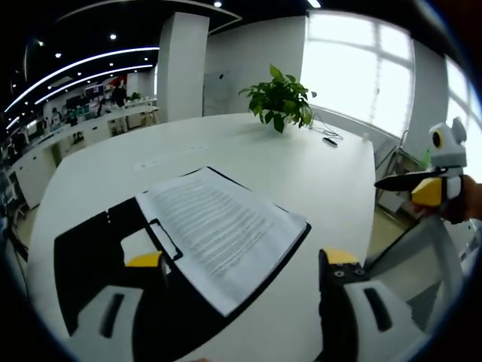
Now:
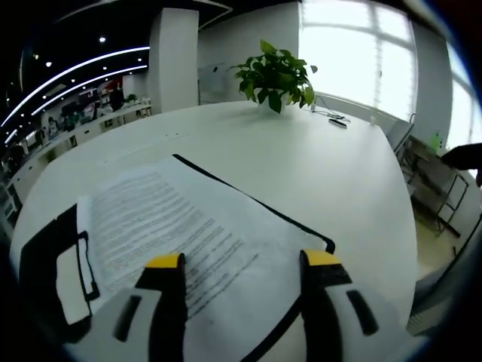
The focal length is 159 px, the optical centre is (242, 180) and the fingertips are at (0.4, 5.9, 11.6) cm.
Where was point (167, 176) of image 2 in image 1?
[209, 183]
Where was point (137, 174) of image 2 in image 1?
[184, 180]
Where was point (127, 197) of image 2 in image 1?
[185, 196]
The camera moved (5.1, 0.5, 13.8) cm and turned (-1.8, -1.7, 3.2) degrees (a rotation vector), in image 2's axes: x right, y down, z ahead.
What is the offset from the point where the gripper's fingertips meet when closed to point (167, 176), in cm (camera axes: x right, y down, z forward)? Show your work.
Match in image 1: (209, 183)
Lens distortion: too large to triangulate
Depth by eye ≈ 22.5 cm
Right of the camera ≈ -11.6 cm
Down from the camera ≈ -0.6 cm
Offset = (right, down, depth) − fingertips = (-11.6, -0.6, 22.5) − (0.4, 5.9, 11.6) = (-12.0, -6.5, 10.9) cm
Between the fingers? no
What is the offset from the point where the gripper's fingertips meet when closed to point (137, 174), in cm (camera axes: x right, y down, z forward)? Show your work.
Match in image 1: (184, 180)
Lens distortion: too large to triangulate
Depth by eye ≈ 22.9 cm
Right of the camera ≈ -18.1 cm
Down from the camera ≈ -1.1 cm
Offset = (right, down, depth) − fingertips = (-18.1, -1.1, 22.9) − (0.4, 5.9, 11.6) = (-18.5, -7.0, 11.3) cm
Between the fingers? no
